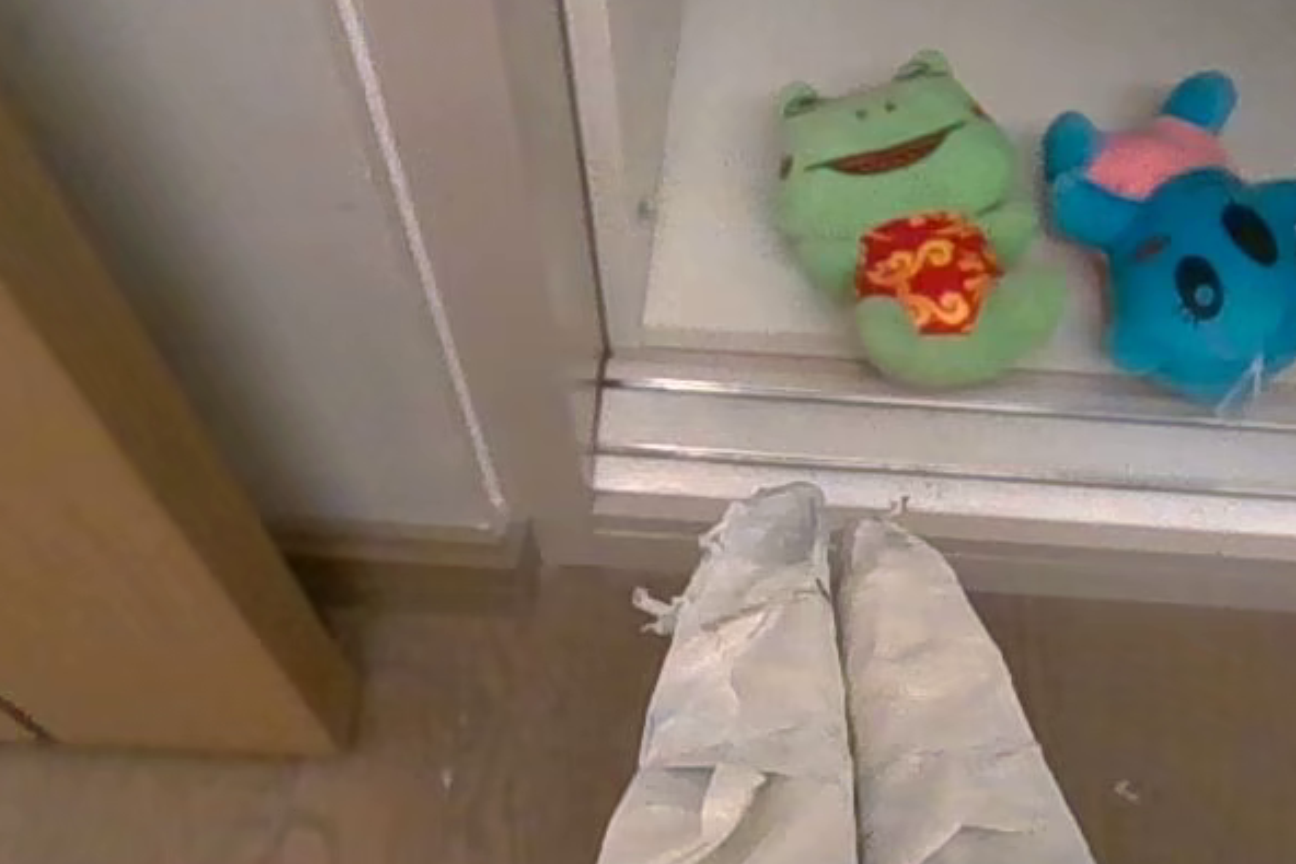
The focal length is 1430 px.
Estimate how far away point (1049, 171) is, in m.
0.75
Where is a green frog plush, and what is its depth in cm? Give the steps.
Location: (909, 222)
Edges: (858, 92), (973, 383)
Apparent span = sqrt((973 - 858)**2 + (383 - 92)**2) = 313 px
True span ~ 16.6 cm
Distance from the camera = focal length * true span / apparent span = 1430 * 16.6 / 313 = 75.8 cm
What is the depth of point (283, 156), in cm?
48.9
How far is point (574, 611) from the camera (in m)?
0.80
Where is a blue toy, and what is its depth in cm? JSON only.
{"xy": [1231, 298], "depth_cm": 68.0}
